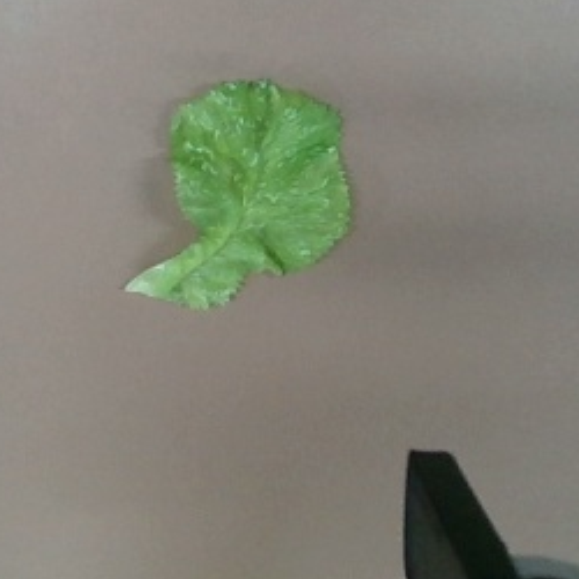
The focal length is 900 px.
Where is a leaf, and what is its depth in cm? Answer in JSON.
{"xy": [253, 147], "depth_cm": 56.1}
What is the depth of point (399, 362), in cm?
60.0
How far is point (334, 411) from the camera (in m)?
0.605
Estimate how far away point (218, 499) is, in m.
0.614
